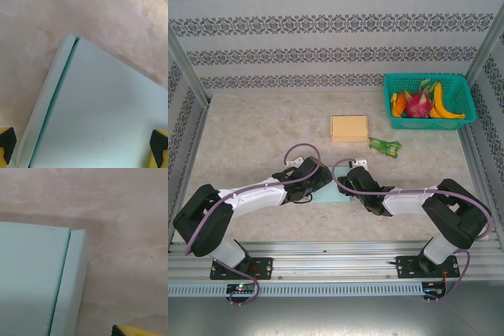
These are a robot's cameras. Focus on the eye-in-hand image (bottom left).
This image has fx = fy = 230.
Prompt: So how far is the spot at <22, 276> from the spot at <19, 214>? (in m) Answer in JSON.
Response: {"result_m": 0.076}

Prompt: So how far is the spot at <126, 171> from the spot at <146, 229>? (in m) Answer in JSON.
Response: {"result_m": 0.048}

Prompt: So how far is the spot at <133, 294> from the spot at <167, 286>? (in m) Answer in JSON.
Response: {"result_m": 0.019}

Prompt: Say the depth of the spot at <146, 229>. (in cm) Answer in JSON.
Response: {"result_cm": 14.9}

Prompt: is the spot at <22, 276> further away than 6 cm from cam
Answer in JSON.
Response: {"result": true}

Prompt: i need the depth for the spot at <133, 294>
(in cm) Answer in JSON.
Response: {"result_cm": 13.5}

